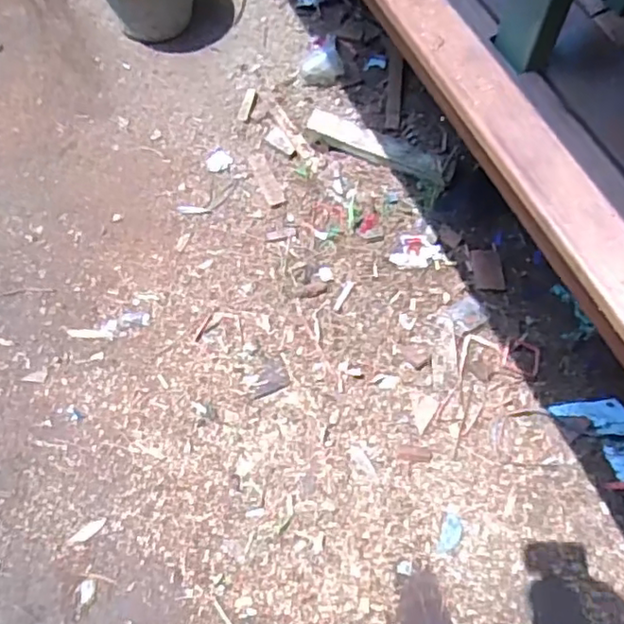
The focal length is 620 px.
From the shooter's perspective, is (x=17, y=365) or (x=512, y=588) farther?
(x=17, y=365)

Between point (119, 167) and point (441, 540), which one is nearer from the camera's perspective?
point (441, 540)

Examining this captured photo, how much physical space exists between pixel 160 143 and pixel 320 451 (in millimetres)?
752

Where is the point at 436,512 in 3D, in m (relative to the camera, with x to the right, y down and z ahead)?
(0.214, 0.346, 1.064)

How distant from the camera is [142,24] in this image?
1409 mm

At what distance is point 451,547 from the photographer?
1045 millimetres

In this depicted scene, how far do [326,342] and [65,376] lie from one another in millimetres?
495

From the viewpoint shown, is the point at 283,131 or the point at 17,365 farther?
the point at 283,131

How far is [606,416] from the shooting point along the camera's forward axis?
109.7 centimetres

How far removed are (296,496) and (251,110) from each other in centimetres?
82.0

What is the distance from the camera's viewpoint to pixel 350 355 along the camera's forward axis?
1136mm

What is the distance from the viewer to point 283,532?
105.3cm

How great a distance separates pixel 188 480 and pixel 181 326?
0.963ft

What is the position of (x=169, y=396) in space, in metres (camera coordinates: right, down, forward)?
(-0.265, 0.158, 1.151)

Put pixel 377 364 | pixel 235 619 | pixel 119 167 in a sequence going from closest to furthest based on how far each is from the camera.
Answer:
pixel 235 619, pixel 377 364, pixel 119 167

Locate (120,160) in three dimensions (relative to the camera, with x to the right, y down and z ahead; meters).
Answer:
(-0.415, -0.329, 1.340)

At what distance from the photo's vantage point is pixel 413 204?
1288mm

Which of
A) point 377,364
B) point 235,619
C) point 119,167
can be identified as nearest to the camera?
point 235,619

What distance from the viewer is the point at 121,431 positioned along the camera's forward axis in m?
1.12

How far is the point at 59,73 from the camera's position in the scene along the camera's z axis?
1403 millimetres

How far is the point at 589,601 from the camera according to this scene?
101.2 centimetres

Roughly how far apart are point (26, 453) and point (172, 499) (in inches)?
10.94

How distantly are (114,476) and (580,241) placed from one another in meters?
0.88
